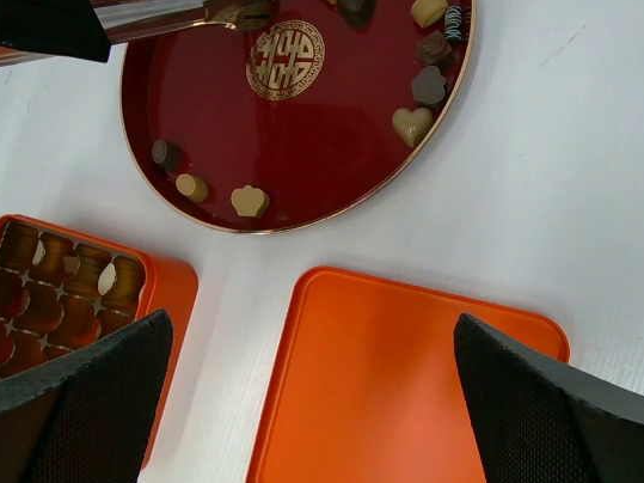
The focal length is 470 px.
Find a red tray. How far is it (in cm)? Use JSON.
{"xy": [322, 147], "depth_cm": 35.9}
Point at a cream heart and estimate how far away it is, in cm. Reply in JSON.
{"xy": [411, 126], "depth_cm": 32.5}
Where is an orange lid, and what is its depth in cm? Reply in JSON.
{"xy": [367, 458], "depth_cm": 31.8}
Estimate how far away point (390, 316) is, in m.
0.325
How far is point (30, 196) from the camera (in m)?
0.473
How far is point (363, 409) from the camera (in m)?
0.323
